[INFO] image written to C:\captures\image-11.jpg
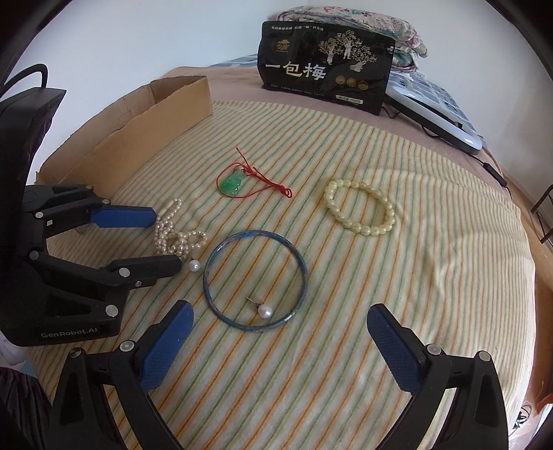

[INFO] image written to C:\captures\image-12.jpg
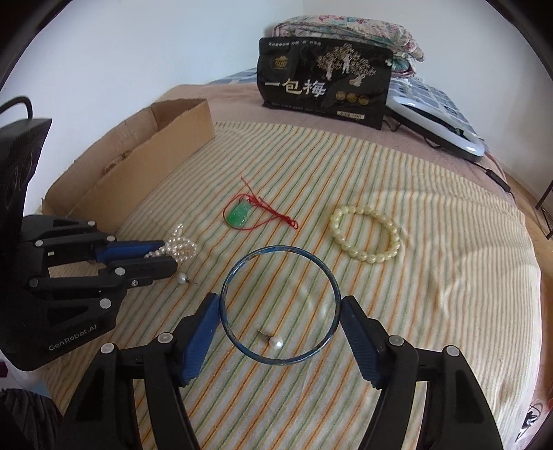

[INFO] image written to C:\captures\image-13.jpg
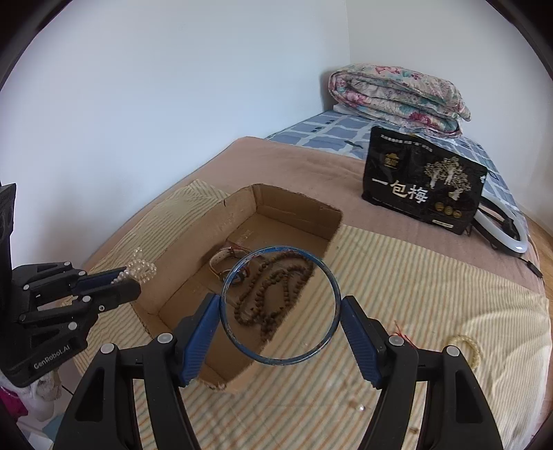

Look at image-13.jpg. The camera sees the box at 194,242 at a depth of 286 mm.
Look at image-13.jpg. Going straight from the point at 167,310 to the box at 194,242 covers 104 mm.
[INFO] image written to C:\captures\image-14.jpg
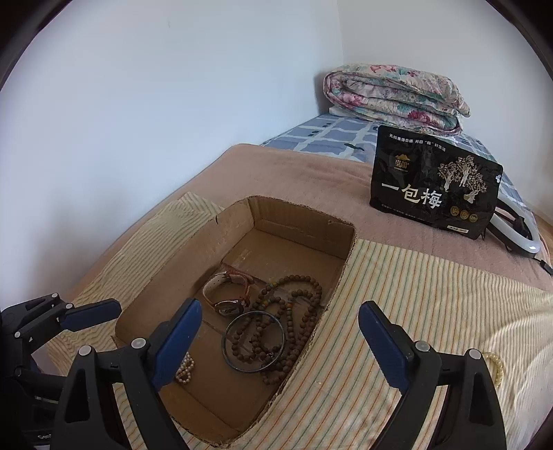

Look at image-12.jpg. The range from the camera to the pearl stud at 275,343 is 125 mm.
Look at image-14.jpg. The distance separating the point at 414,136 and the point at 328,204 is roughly 197 mm.
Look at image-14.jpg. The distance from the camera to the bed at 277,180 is 449 mm.
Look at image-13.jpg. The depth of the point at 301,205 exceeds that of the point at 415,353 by 251 mm.
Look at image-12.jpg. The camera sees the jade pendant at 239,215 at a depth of 190 mm.
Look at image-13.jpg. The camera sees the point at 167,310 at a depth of 253 mm.
